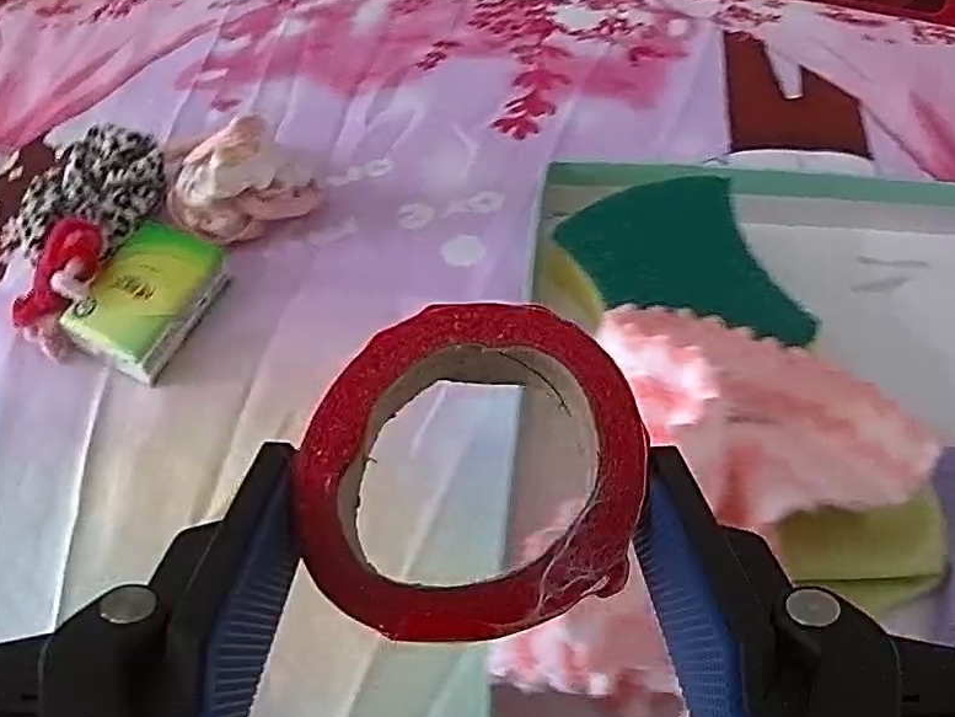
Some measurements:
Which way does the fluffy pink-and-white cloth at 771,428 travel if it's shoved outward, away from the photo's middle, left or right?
right
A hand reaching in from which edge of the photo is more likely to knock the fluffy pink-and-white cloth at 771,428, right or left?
right
